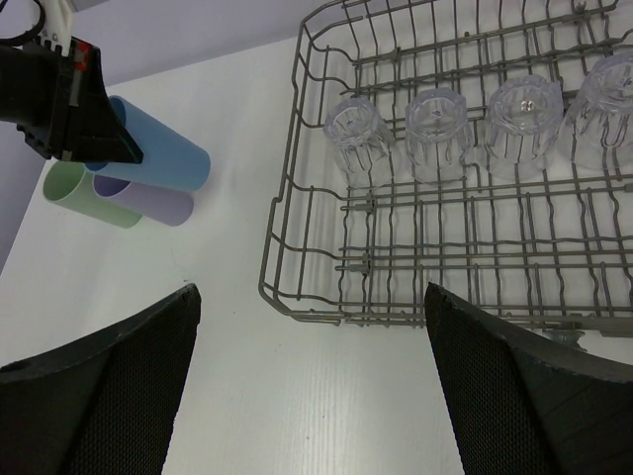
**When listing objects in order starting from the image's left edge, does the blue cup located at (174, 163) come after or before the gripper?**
before

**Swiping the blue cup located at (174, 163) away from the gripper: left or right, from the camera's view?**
left

